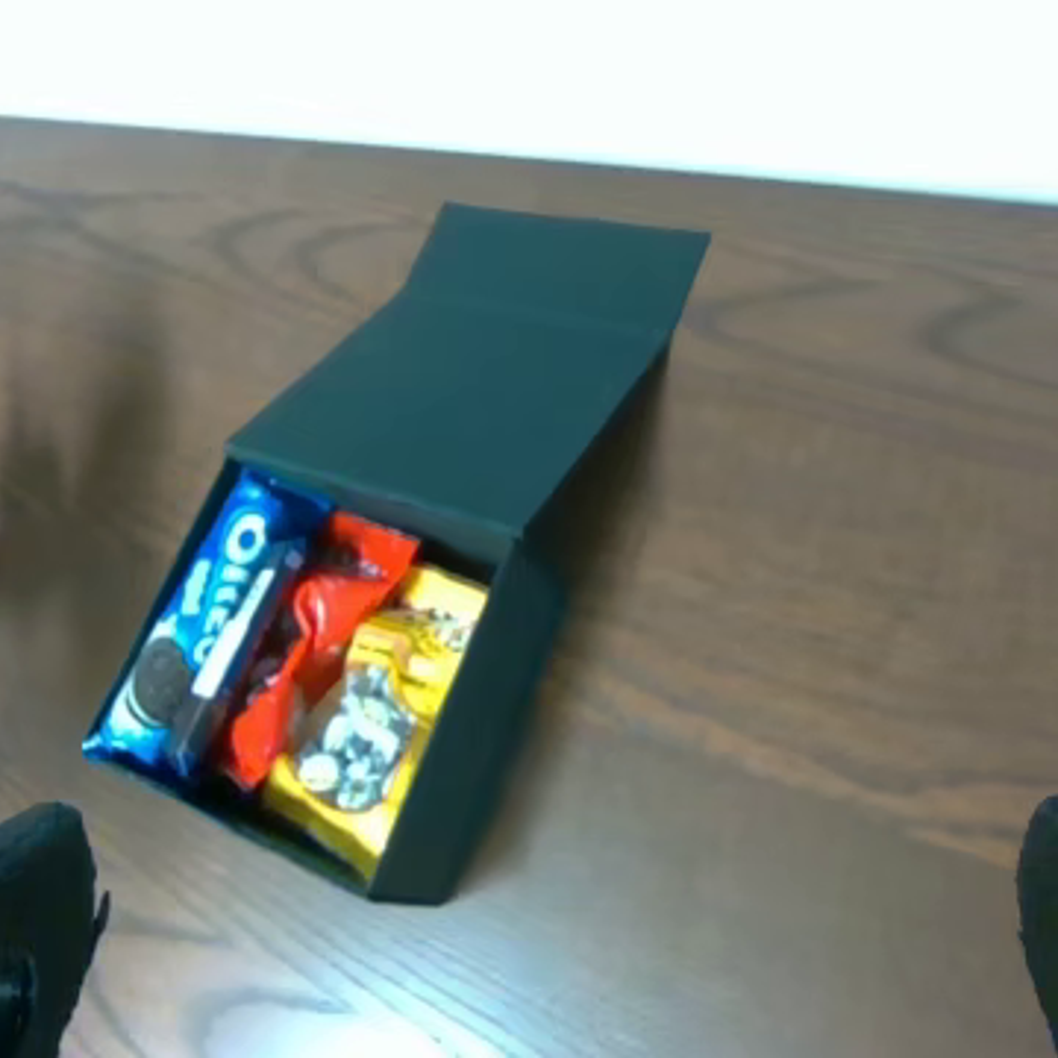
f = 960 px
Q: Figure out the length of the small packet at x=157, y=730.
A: about 16.6 centimetres
